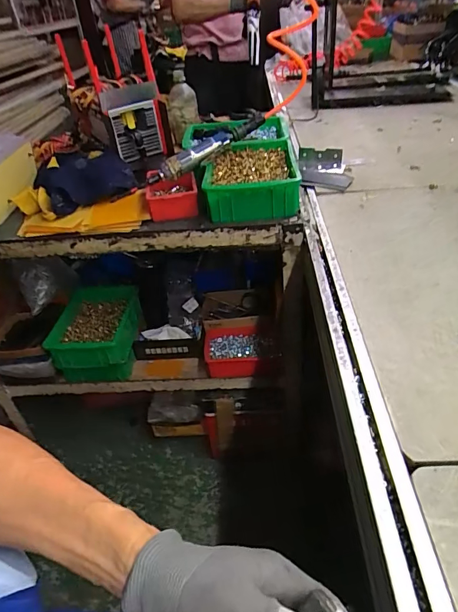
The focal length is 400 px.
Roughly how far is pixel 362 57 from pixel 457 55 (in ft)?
1.793

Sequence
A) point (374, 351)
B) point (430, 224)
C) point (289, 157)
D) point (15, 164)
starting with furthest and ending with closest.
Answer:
point (15, 164) → point (289, 157) → point (430, 224) → point (374, 351)

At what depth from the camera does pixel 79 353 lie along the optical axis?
935 mm

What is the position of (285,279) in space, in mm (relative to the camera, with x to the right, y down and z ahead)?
(110, -51, 787)

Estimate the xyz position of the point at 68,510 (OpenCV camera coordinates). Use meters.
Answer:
(-0.123, 0.156, 0.306)

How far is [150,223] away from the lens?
776 millimetres

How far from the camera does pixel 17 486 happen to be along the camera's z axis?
0.324 meters

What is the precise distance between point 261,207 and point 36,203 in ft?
1.506

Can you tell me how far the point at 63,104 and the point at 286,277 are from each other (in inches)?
44.05

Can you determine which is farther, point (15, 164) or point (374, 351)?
point (15, 164)

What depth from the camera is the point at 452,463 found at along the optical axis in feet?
1.225

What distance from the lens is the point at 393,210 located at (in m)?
0.773

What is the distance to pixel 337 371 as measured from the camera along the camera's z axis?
18.25 inches

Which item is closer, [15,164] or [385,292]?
[385,292]

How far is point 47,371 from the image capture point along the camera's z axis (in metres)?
0.975

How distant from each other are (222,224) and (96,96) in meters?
0.369

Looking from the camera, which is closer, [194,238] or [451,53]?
[194,238]

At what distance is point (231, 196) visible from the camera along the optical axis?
0.734m

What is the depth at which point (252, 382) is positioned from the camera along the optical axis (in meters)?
0.975

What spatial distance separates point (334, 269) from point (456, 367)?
22.9 cm

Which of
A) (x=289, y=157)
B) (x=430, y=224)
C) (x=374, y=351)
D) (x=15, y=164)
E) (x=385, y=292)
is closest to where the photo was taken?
(x=374, y=351)

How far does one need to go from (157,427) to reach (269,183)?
77.4cm

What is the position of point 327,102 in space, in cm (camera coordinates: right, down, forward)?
(35.7, -73.7, 145.2)
